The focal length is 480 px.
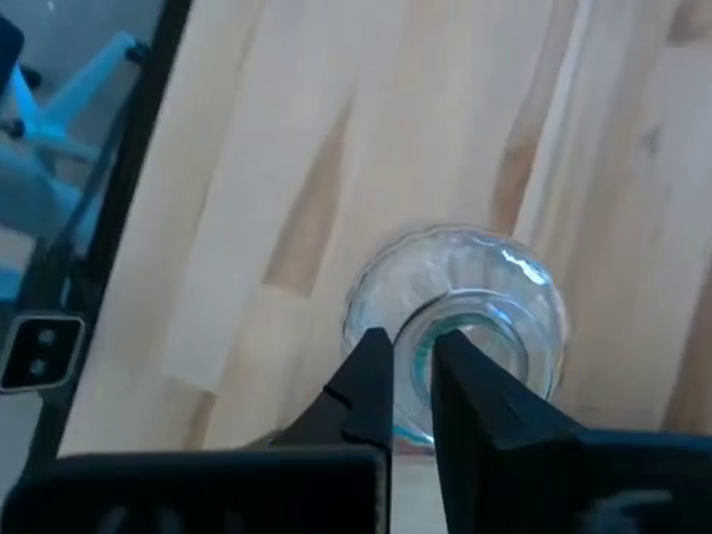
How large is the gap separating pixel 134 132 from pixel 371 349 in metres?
0.281

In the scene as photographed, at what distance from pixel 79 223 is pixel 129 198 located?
33mm

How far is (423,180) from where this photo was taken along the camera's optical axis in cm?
25.8

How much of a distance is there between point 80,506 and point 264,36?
0.303 m

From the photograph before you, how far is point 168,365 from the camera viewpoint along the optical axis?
0.289 m

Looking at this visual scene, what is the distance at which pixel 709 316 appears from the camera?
8.51 inches

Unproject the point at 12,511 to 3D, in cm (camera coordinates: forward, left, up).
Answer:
(3.6, 2.6, -1.8)

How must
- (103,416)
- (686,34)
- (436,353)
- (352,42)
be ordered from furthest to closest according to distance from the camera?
1. (103,416)
2. (352,42)
3. (686,34)
4. (436,353)

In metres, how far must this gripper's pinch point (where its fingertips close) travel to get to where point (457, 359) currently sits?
0.024

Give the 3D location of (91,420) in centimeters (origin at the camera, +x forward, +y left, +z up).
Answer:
(30.0, 16.5, -9.6)

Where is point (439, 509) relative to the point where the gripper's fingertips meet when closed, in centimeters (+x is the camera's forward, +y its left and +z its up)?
(9.1, -2.3, -8.3)

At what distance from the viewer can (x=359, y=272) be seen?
0.262m

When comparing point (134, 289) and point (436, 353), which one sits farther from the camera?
point (134, 289)

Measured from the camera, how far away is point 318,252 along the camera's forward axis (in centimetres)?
27.0

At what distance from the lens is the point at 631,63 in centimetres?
23.5

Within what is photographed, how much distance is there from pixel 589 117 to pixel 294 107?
0.160 metres

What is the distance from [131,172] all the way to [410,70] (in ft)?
0.608

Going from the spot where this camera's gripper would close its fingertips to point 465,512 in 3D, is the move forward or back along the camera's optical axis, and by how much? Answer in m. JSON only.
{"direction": "back", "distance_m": 0.034}

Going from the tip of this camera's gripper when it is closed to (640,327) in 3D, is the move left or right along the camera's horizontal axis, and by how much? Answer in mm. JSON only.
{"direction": "right", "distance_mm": 122}

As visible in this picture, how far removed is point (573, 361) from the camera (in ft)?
0.754

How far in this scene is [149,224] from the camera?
0.302 meters

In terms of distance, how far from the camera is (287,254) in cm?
27.5

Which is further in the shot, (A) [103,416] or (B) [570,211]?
(A) [103,416]

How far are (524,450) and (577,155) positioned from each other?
217 millimetres

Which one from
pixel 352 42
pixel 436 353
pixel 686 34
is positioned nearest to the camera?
pixel 436 353

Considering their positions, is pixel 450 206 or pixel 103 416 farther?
pixel 103 416

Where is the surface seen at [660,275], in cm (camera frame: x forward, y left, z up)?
(22.3, -14.3, -0.4)
